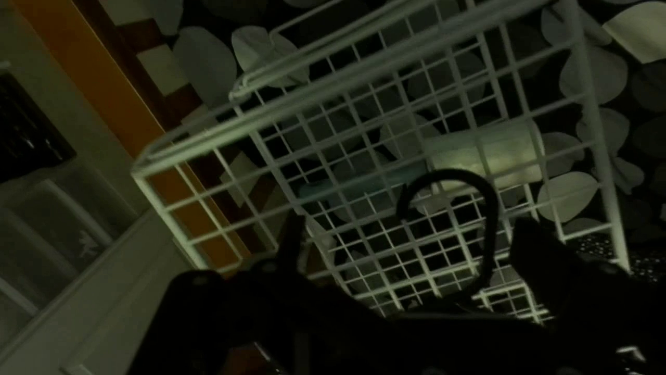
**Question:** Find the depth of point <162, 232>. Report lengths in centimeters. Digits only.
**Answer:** 144.2

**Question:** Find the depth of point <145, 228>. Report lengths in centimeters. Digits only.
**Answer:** 139.1

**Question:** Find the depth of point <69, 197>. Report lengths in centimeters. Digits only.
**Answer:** 146.7

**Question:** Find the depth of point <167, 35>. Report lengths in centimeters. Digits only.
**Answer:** 54.0

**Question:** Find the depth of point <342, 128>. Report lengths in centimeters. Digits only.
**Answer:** 53.8

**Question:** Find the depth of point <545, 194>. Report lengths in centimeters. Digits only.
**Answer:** 57.3

